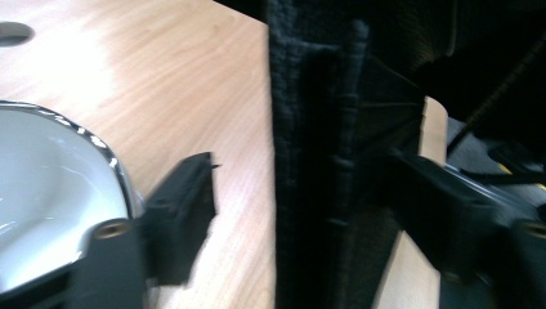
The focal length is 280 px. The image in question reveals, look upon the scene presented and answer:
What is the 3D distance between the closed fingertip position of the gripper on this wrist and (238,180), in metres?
0.153

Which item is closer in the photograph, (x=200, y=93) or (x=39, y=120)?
(x=39, y=120)

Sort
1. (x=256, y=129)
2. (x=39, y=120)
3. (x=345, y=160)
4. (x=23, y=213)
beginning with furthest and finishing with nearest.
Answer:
(x=256, y=129) > (x=23, y=213) > (x=39, y=120) > (x=345, y=160)

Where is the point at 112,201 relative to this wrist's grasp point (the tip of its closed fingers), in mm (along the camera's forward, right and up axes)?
(52, -105, -20)

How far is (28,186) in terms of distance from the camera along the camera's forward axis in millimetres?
178

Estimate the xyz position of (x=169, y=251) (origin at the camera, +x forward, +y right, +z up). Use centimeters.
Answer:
(6.8, -2.5, -2.4)

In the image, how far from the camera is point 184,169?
0.291 ft

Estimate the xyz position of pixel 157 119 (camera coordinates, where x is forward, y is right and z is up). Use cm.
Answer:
(28.3, -11.7, 3.6)

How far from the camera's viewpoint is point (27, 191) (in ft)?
0.587

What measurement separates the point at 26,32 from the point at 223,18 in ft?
0.795

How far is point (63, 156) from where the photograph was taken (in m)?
0.172

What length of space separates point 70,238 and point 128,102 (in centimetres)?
15.1

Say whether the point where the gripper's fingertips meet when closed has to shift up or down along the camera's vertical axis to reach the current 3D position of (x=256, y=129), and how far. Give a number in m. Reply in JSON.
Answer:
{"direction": "up", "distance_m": 0.035}

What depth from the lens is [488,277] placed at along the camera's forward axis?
0.066 m

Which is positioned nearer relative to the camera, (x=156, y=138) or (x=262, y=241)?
(x=262, y=241)

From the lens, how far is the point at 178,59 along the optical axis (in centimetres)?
34.5

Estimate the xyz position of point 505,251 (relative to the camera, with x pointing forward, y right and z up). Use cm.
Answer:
(6.1, 5.1, -2.1)

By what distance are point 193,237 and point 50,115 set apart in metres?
0.125

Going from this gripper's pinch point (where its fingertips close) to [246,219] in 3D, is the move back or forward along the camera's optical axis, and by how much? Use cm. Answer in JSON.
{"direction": "forward", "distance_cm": 12.5}

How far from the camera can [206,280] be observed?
20.4 cm

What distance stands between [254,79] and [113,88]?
15.9 cm

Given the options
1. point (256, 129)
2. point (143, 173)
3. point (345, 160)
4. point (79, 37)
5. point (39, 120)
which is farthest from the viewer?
point (79, 37)

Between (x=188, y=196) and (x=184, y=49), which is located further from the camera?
(x=184, y=49)

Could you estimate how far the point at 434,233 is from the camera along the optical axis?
7.6 centimetres

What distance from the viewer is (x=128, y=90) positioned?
0.975 ft

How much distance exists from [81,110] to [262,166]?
0.183m

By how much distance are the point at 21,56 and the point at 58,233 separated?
0.746ft
